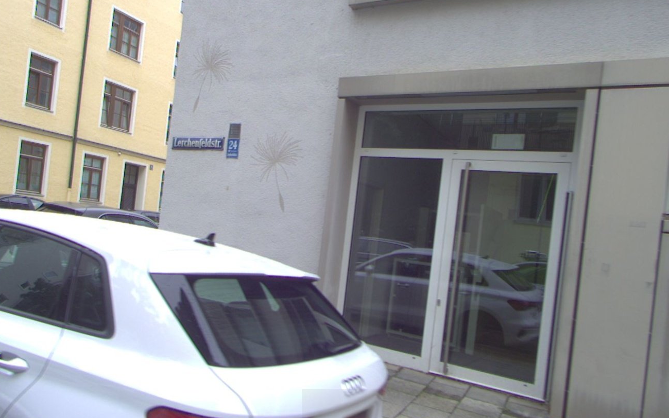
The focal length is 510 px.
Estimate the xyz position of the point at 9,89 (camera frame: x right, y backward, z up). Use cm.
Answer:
(-1217, -1808, 433)

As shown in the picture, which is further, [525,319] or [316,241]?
[525,319]

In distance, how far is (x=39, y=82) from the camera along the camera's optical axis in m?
19.8

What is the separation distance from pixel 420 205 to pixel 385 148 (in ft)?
9.53

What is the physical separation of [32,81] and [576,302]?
2456 cm

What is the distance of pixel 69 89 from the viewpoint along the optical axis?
2028cm

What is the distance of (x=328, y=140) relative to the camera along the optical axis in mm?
5934

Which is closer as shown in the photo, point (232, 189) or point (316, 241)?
point (316, 241)

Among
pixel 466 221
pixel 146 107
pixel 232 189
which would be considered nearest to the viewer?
pixel 466 221

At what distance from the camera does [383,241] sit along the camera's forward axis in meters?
7.29

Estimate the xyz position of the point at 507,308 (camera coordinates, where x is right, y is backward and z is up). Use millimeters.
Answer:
(2504, -7702, -1405)

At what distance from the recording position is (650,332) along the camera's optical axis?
4.34 metres

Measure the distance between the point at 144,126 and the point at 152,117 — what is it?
0.66m

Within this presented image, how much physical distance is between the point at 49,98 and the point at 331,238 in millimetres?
18697

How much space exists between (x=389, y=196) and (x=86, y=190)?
60.8 ft

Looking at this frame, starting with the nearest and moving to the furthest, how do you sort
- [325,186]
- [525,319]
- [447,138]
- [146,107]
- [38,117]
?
[325,186]
[525,319]
[447,138]
[38,117]
[146,107]

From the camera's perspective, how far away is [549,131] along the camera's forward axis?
825 cm

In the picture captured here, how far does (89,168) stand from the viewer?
70.8 feet

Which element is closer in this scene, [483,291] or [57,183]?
[483,291]

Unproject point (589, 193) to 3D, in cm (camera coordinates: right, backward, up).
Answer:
(219, -466, 12)

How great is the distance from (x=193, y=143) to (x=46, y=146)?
53.1 ft

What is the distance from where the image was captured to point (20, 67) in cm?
1838

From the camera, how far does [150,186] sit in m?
24.6
